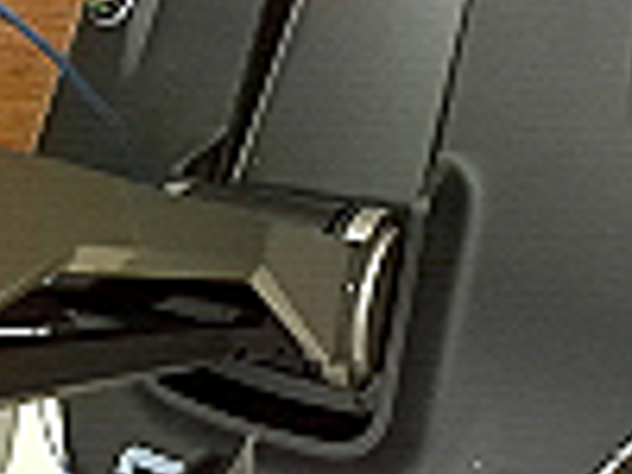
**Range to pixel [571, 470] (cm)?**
36.7 cm.

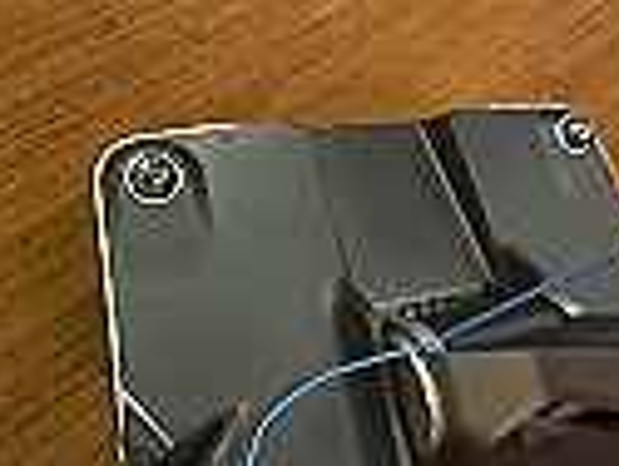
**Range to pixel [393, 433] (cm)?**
39.3 cm.

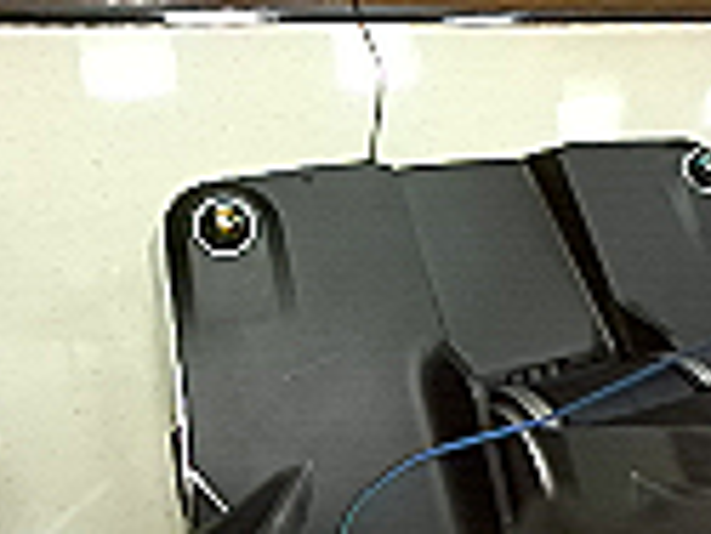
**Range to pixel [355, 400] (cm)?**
42.7 cm.

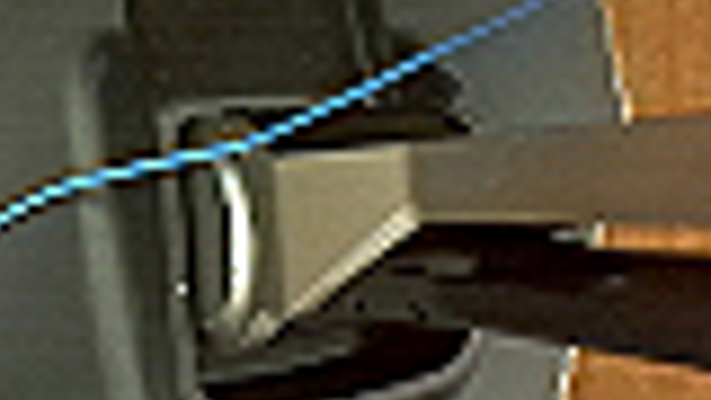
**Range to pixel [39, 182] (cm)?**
40.2 cm.

